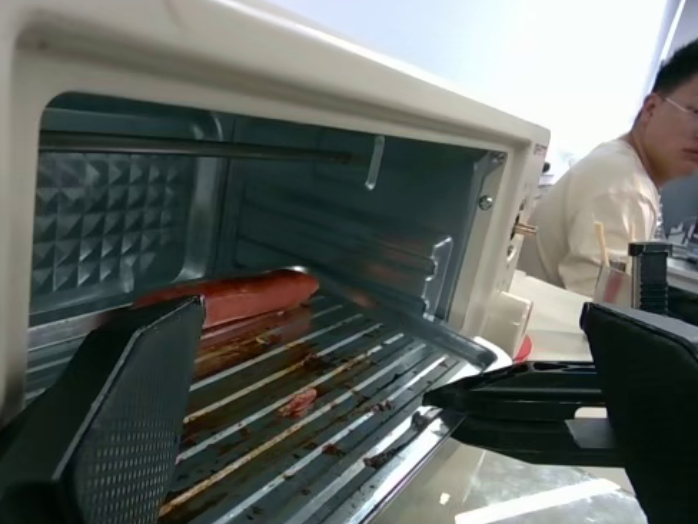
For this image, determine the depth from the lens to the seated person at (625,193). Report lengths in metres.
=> 1.055 m or so.
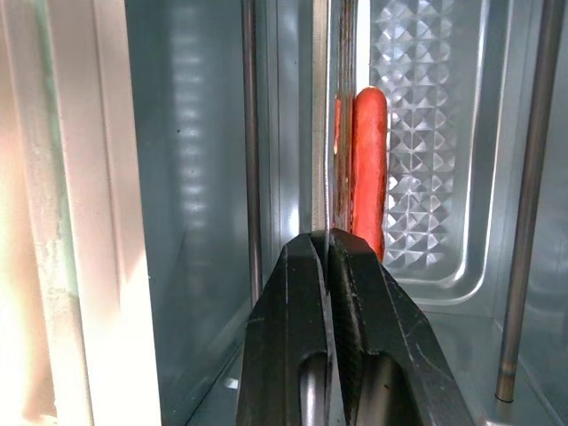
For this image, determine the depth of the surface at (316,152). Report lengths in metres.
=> 0.087 m or so.
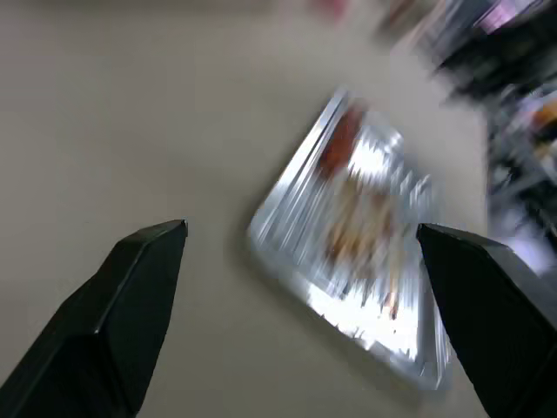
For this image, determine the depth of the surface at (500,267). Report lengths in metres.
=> 0.066 m or so.
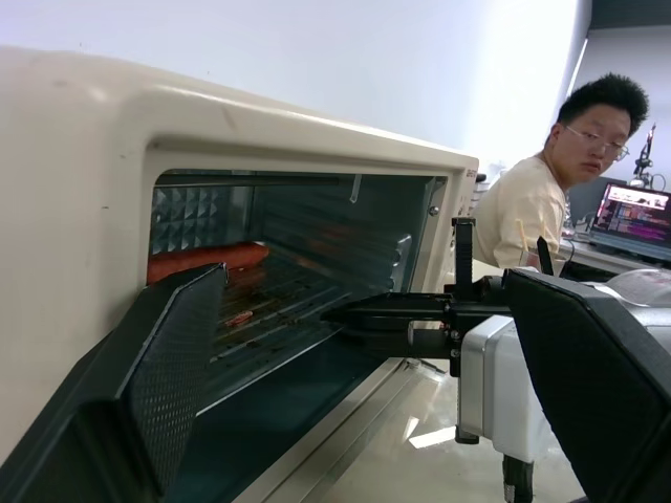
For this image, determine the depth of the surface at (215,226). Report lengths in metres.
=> 0.395 m or so.
